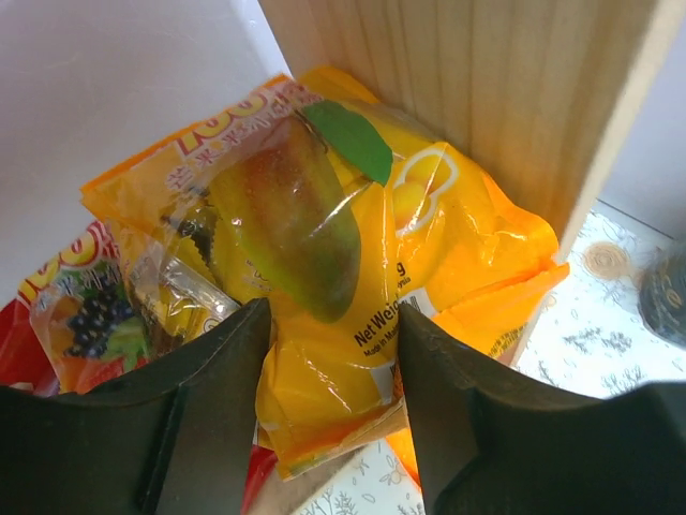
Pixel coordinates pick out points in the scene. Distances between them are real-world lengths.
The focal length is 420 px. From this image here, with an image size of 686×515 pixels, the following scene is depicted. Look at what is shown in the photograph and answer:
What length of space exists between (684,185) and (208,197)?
39.3 cm

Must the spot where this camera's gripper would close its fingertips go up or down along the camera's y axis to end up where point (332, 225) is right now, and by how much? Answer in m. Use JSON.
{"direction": "up", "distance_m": 0.029}

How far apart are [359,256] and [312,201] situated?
0.024m

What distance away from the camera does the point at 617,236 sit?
397mm

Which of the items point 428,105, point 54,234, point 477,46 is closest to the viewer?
point 477,46

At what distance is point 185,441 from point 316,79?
0.536 feet

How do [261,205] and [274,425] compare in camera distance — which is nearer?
[274,425]

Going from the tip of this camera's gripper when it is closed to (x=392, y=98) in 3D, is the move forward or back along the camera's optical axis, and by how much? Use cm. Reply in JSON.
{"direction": "forward", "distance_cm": 3.0}

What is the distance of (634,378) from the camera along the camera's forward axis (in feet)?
1.130

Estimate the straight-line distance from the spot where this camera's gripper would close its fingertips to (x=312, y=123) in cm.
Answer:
6.8

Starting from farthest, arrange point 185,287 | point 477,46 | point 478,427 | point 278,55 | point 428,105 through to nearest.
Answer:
point 278,55, point 428,105, point 185,287, point 477,46, point 478,427

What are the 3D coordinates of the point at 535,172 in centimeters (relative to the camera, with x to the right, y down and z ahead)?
(6.5, -2.9, 13.4)

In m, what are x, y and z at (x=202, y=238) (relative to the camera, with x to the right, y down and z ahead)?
(-0.045, -0.008, 0.142)

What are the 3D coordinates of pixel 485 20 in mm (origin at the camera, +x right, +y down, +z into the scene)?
(39, -63, 109)

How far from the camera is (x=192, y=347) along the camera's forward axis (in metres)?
0.100

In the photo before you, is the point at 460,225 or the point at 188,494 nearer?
the point at 188,494

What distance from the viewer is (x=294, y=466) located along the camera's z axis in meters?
0.122

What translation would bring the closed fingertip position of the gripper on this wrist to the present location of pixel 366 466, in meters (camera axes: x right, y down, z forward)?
(0.029, 0.165, 0.224)

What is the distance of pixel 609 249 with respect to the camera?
394 millimetres

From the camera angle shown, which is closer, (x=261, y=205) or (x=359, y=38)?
(x=261, y=205)

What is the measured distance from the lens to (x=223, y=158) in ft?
0.506

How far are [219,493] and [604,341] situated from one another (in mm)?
376

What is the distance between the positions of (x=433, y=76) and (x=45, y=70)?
0.816ft

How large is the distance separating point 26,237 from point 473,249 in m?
0.323

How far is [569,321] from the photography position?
0.377 metres

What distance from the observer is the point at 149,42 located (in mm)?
286

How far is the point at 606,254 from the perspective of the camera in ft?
1.290
